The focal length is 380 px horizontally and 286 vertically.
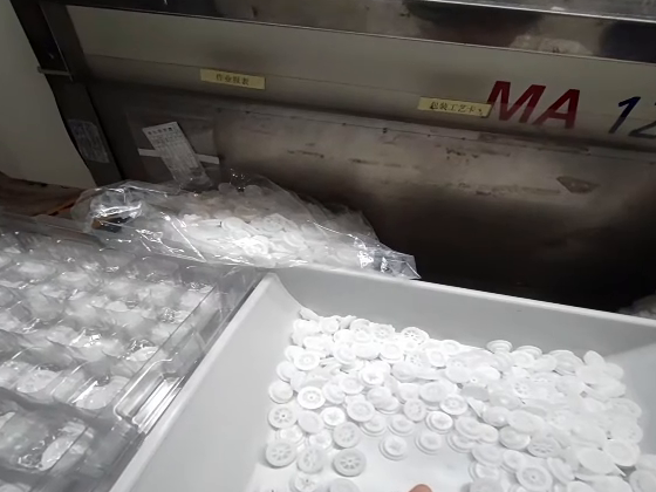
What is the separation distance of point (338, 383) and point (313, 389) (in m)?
0.028

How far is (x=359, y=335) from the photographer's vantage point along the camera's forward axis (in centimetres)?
41.8

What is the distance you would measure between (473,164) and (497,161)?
0.027m

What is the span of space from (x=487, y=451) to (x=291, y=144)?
0.494 metres

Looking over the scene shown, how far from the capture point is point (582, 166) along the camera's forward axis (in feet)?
1.490

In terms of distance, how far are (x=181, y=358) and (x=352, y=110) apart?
390 mm

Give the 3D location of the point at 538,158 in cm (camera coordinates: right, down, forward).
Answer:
(24.2, -13.0, 45.4)

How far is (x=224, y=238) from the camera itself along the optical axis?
0.413 meters

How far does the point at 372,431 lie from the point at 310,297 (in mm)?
202

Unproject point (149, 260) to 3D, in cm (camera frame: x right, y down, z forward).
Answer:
(-19.0, 2.3, 40.0)

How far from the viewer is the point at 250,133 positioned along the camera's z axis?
0.500 metres

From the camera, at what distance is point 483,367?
0.396 m

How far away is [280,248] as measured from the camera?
1.384 ft

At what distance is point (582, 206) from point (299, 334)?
40.6 cm

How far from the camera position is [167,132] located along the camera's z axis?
51.1cm

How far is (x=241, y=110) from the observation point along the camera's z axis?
0.480 meters

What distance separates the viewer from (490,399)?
35.9 cm

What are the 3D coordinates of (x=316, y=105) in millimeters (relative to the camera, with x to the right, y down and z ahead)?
(-14, -207, 459)
